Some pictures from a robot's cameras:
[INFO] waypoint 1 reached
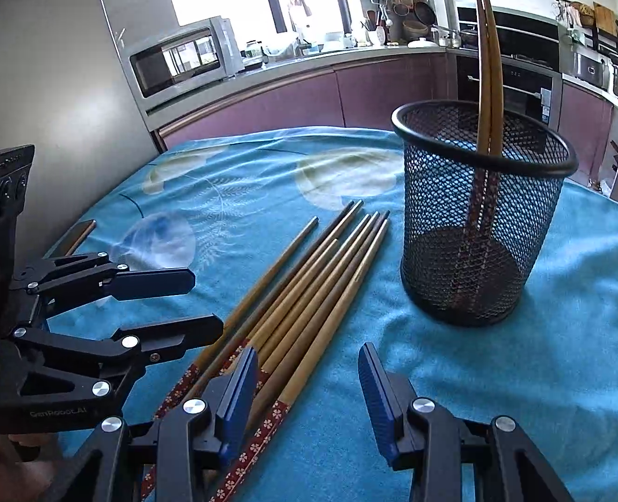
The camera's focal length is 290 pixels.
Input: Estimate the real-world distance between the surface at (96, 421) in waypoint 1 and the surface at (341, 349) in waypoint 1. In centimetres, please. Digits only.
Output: 12.2
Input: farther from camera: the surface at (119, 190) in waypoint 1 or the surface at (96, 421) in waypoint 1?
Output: surface at (119, 190) in waypoint 1
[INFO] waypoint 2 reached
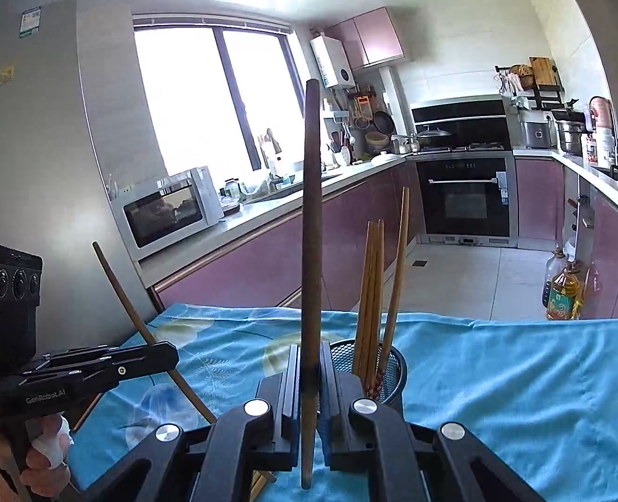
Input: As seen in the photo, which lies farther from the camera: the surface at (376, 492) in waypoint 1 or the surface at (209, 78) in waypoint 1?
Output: surface at (209, 78) in waypoint 1
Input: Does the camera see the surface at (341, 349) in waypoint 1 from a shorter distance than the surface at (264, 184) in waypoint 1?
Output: yes
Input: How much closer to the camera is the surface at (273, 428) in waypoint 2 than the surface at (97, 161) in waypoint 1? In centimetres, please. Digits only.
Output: 36.7
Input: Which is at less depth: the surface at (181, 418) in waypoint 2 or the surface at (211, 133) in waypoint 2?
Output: surface at (181, 418) in waypoint 2
